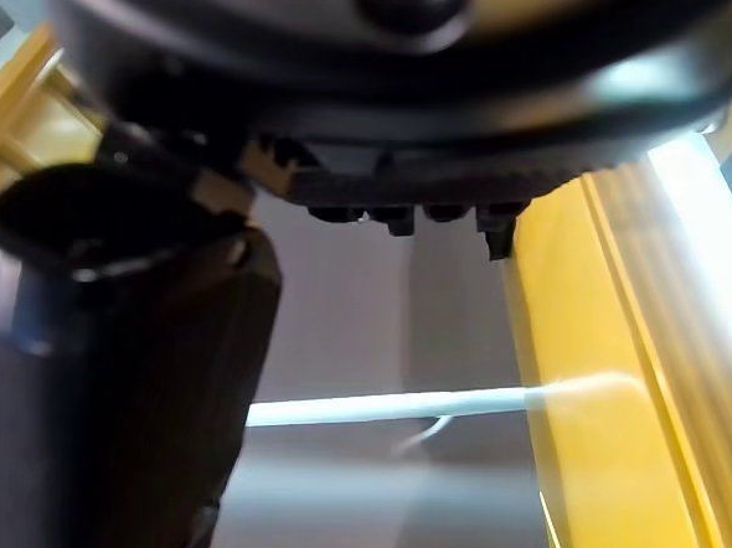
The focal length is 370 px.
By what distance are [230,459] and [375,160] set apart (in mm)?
64

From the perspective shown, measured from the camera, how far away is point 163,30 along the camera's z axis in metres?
0.046

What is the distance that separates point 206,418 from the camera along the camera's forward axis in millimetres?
66

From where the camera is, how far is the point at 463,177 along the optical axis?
0.066 meters

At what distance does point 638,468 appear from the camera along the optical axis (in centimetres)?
19.4

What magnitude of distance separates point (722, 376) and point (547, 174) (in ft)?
0.560

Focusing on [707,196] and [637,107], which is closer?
[637,107]

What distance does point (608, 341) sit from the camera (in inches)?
8.72

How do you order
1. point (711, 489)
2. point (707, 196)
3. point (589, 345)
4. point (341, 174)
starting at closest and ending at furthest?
point (341, 174) < point (711, 489) < point (707, 196) < point (589, 345)

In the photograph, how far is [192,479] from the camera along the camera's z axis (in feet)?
0.223

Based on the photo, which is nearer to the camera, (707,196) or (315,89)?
(315,89)

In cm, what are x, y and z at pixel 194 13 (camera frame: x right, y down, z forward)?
(-2.0, -3.0, 4.5)

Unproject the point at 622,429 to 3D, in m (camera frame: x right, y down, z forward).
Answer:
(0.148, 0.090, 0.210)

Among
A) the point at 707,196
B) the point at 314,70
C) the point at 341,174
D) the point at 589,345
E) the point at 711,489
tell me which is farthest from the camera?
the point at 589,345

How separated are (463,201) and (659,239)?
0.177 meters

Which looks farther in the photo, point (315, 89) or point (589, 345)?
point (589, 345)

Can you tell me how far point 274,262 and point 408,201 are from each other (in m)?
0.030

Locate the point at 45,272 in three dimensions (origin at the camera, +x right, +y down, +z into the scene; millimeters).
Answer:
(-36, 0, 43)

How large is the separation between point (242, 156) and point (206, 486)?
0.061 metres

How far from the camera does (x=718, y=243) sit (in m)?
0.186

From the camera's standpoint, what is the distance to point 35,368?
0.043 m

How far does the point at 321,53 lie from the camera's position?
0.046 metres

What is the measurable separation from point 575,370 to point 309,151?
306 mm
